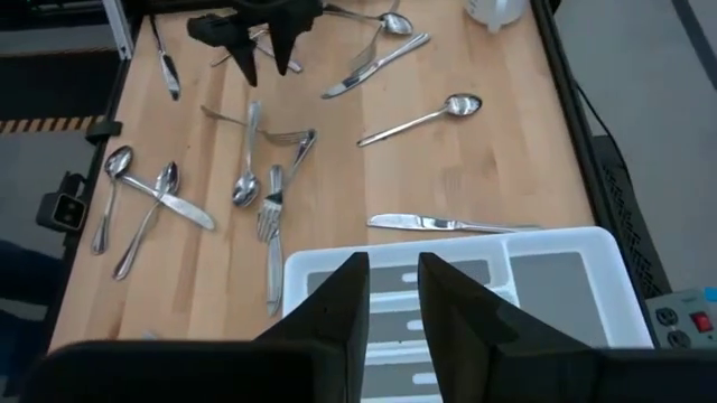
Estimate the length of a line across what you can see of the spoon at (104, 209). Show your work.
True span ≈ 17.0 cm
Edges: (93, 252), (122, 147)
Span in pixels = sqrt((122 - 93)^2 + (252 - 147)^2) = 109 px
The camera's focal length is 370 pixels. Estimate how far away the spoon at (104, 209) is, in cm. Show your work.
Depth = focal length * true span / span in pixels = 370 * 17.0 / 109 = 57.7 cm
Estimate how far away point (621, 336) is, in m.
0.396
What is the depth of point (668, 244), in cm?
131.3
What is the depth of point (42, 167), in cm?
169.4
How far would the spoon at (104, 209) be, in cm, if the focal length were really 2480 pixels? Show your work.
Depth = focal length * true span / span in pixels = 2480 * 17.0 / 109 = 386.8 cm
